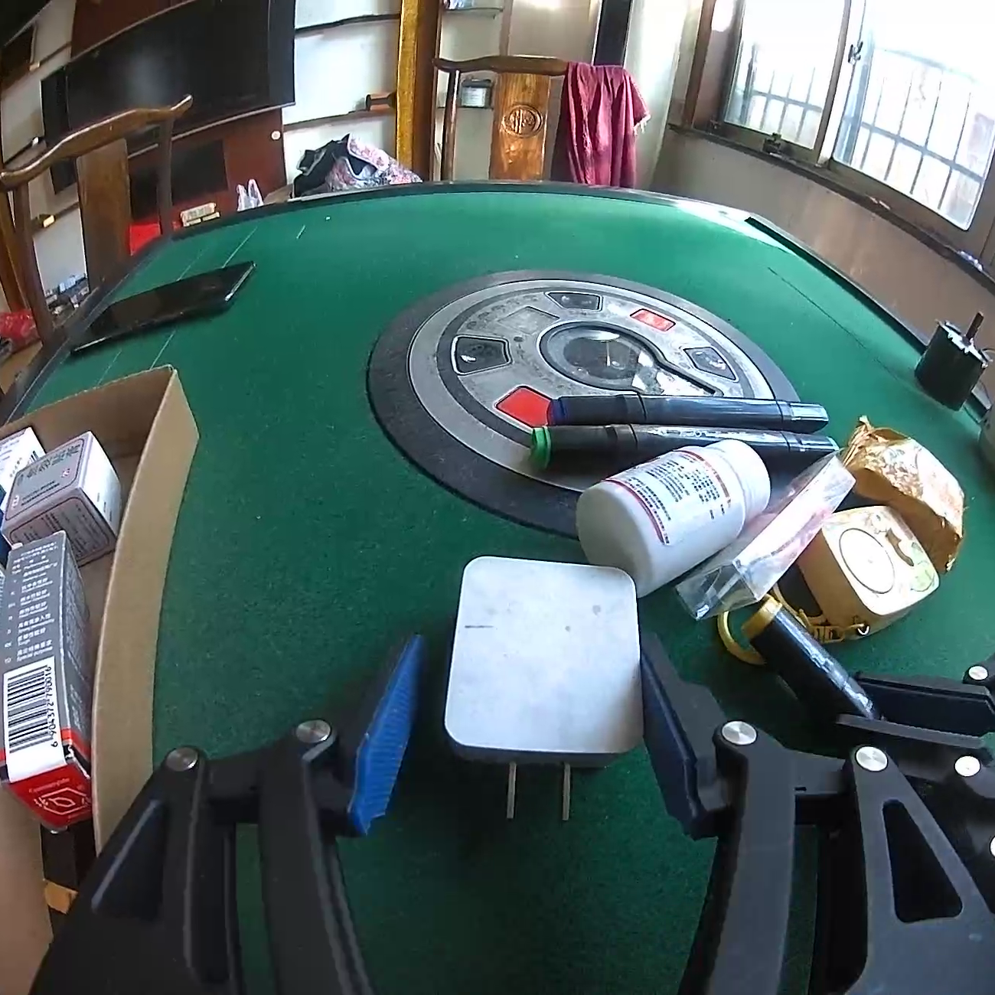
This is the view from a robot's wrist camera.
In the photo, the cardboard box @ column 141, row 422 appears, relative to the white pill bottle @ column 669, row 513, more to the left.
For the white pill bottle @ column 669, row 513 to get to the black phone @ column 201, row 295, it must be dragged across the image to the left.
Vertical direction in the photo, the black phone @ column 201, row 295 to the white pill bottle @ column 669, row 513: down.
